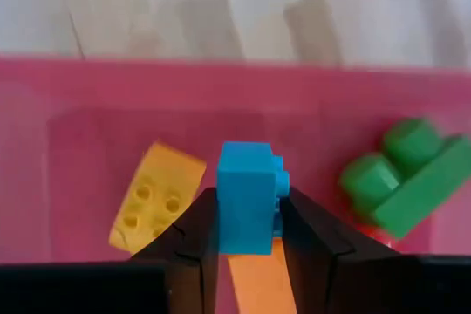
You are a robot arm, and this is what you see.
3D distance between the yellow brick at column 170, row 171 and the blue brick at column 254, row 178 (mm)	71
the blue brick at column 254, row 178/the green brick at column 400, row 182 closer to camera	blue brick
